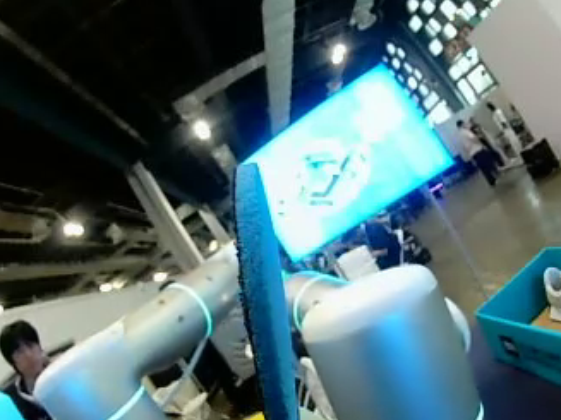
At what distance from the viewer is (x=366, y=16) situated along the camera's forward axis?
619.3cm

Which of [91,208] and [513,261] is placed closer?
[513,261]

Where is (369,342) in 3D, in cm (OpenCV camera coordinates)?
(4.8, 7.0, 18.0)

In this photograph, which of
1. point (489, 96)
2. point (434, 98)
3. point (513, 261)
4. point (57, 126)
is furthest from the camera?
point (434, 98)

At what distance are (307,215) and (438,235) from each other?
432.7 cm

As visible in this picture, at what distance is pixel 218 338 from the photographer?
127.52 inches

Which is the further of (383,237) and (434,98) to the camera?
(434,98)

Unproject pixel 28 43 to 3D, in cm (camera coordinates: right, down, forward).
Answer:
(-304.6, -223.2, 331.8)

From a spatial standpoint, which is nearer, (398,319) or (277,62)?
(398,319)

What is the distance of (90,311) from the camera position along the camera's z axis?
432.6 cm

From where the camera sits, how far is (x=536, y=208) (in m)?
3.634

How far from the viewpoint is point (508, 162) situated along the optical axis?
5.982 meters

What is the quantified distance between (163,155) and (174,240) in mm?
1706

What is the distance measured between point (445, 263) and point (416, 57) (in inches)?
193.82

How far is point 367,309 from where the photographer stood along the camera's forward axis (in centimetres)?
18.5

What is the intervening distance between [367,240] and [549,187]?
2.770m

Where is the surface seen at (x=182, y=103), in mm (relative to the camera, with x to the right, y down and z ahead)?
(-1725, -1952, 6141)

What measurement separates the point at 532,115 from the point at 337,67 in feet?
12.834

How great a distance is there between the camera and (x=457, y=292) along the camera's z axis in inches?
124.79

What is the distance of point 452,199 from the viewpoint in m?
6.936

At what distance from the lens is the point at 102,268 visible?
20.541 ft

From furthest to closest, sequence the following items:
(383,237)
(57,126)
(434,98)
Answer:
(434,98)
(57,126)
(383,237)

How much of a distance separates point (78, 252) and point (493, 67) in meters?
8.308
